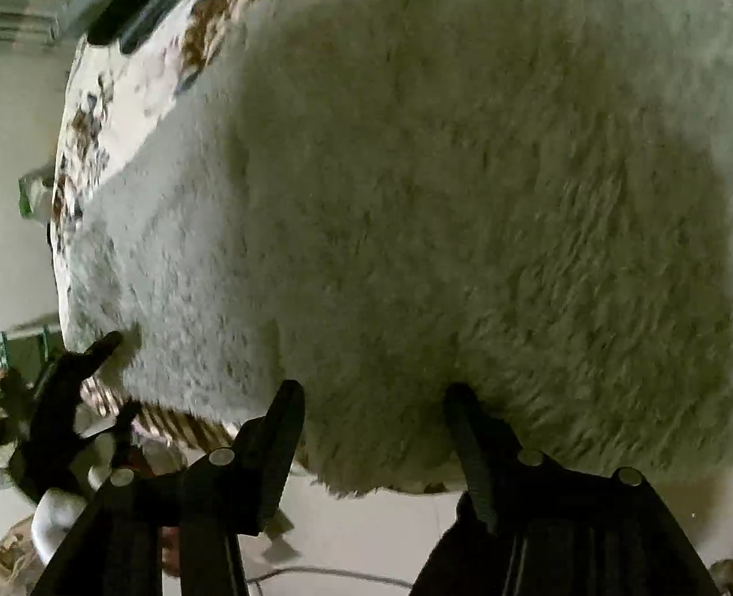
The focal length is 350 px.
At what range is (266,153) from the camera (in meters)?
0.143

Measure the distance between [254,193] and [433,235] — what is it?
0.282 feet

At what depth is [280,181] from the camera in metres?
0.142

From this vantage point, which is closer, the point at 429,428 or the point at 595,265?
the point at 595,265

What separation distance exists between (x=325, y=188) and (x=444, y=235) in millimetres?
50

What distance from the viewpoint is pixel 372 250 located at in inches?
5.03

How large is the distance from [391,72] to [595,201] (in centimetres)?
8.4

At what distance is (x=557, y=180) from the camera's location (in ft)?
0.305

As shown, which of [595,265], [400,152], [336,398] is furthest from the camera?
[336,398]

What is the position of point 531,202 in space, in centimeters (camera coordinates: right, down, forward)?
(5.2, -3.0, 9.9)

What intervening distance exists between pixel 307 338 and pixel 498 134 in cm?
11.0

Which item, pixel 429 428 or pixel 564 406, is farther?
pixel 429 428

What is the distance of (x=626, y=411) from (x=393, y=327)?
0.094 meters

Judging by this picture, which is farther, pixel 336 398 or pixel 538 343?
pixel 336 398

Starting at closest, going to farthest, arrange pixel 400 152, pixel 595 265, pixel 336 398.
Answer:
pixel 595 265 → pixel 400 152 → pixel 336 398

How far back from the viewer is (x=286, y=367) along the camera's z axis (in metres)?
0.158

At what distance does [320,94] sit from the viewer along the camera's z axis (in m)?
0.125

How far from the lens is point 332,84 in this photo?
0.121 meters

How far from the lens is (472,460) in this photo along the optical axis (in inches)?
3.41

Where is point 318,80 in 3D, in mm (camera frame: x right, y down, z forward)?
(-21, -89, 124)

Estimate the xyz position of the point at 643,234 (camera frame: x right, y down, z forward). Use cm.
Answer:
(8.6, -2.0, 8.3)

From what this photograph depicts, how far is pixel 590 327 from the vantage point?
0.097 metres

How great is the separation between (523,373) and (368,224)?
0.251ft
